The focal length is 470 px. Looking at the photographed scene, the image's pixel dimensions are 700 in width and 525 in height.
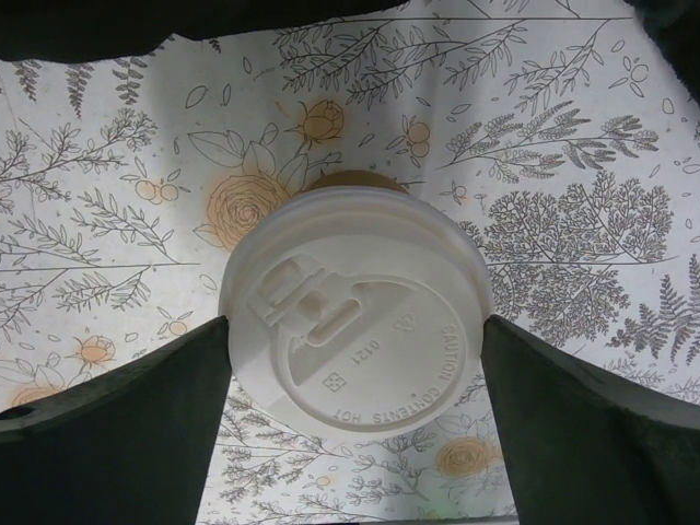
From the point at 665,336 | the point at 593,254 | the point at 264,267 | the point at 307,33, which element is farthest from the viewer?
the point at 665,336

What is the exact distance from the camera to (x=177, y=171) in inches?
8.61

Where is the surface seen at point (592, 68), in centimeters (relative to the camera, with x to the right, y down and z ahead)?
(11.1, -8.9, 21.4)

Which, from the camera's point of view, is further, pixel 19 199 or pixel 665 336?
pixel 665 336

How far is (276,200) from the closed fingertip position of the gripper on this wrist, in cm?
10.1

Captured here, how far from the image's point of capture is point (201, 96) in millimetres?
206

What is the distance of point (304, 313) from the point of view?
0.14 metres

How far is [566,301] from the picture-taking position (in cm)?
27.0

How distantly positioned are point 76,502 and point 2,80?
0.20 meters

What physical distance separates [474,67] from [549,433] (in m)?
0.17

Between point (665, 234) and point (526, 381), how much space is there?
20.4 cm

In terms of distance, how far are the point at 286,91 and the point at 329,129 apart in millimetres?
25

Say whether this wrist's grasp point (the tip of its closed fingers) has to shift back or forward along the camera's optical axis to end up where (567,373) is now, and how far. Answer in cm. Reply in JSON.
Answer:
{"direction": "back", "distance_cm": 5.4}

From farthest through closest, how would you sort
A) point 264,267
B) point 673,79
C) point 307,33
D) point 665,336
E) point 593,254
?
point 665,336 → point 593,254 → point 673,79 → point 307,33 → point 264,267

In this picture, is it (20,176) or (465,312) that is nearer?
(465,312)

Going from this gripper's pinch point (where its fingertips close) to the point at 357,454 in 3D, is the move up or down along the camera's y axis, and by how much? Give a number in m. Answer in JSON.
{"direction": "down", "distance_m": 0.106}

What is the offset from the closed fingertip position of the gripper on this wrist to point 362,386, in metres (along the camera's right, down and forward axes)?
(0.002, 0.020, 0.002)

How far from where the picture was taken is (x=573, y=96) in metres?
0.22

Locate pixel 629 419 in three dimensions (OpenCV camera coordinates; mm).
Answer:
(42, 23, 69)

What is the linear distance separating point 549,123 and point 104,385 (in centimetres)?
21.4

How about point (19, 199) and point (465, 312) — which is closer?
point (465, 312)

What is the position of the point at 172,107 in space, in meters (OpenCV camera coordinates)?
(-0.077, -0.067, 0.206)

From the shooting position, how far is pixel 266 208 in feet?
0.75

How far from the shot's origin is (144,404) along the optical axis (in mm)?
90

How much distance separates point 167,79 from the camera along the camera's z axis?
0.660 ft

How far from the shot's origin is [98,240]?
0.754 ft

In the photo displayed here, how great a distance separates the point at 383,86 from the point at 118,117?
11.6 centimetres
